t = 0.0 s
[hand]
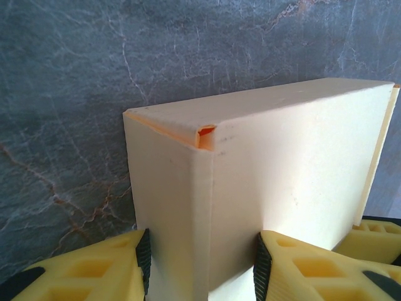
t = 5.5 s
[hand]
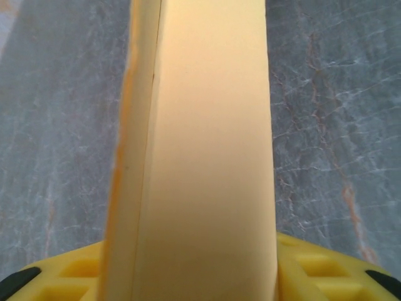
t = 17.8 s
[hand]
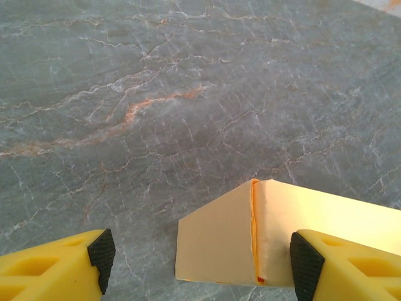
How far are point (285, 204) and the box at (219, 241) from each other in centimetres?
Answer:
about 3.9 cm
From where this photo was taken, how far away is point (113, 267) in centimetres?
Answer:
about 16.0 cm
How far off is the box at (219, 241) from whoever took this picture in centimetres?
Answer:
about 12.3 cm
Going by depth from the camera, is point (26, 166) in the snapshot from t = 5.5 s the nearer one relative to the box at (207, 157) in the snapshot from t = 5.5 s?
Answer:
no
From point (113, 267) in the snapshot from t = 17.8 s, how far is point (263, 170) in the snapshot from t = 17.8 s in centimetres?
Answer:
about 15.0 cm
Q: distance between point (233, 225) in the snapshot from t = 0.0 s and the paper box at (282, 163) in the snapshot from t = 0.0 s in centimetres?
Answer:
about 2.8 cm
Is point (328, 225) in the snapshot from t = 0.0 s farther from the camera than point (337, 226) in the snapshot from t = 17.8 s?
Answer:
yes
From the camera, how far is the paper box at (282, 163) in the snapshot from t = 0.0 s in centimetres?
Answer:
about 8.6 cm
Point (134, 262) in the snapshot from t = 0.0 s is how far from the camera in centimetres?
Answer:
about 7.3 cm
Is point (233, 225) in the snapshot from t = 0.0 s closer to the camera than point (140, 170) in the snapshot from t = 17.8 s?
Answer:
yes
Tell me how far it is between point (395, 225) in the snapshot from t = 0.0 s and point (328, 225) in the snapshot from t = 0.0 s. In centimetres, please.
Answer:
about 9.8 cm
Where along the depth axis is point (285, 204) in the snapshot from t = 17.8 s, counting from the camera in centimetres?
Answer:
about 10.5 cm
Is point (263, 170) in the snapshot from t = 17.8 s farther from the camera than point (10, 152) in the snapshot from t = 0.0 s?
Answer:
yes
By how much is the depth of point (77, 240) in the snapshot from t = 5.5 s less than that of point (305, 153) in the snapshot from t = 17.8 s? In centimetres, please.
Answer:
3.6 cm
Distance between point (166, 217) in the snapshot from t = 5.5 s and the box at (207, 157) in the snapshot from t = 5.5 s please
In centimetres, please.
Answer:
about 1.7 cm
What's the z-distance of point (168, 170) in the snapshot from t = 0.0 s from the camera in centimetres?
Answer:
about 6.9 cm
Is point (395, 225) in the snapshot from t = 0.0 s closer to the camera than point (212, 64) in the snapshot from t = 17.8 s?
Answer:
yes
